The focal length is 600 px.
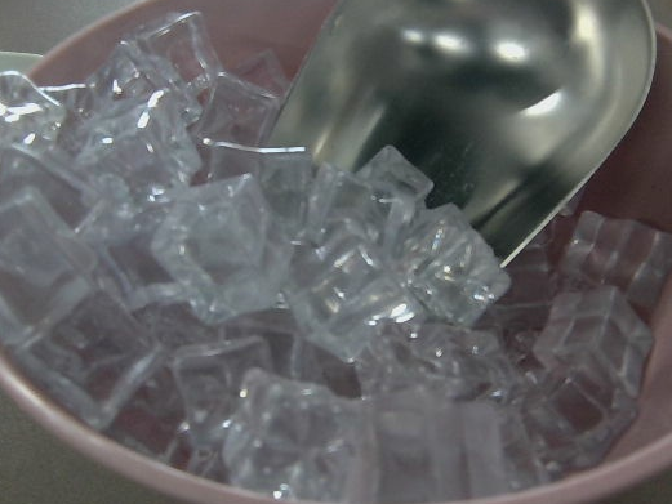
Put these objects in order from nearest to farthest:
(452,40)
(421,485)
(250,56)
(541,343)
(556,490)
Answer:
(556,490), (421,485), (541,343), (452,40), (250,56)

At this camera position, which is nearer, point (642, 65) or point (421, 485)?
point (421, 485)

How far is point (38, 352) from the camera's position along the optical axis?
4.61 inches

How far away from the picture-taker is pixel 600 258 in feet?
0.59

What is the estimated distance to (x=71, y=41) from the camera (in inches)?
7.08

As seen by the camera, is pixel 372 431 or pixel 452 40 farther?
pixel 452 40

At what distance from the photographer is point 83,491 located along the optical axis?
18.6cm

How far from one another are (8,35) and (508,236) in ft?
1.16

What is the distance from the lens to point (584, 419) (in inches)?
5.80

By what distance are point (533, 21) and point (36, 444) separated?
0.21 meters

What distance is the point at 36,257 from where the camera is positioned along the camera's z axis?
0.400 ft

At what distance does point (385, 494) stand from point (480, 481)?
0.060 feet

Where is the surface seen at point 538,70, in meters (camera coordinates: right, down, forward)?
(0.063, -0.056, 0.184)

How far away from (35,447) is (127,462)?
4.96 inches

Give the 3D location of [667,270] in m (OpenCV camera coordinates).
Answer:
(0.095, 0.005, 0.170)

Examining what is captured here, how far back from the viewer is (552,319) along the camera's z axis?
17.1cm

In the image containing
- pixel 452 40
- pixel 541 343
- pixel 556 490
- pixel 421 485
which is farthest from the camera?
pixel 452 40

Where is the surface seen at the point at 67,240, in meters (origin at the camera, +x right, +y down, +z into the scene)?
(-0.052, -0.002, 0.116)

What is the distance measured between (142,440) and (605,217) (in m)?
0.14

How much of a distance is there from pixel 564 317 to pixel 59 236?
0.13 metres

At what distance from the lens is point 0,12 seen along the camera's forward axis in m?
0.40

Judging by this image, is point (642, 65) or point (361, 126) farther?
point (361, 126)

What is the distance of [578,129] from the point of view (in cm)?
17.9
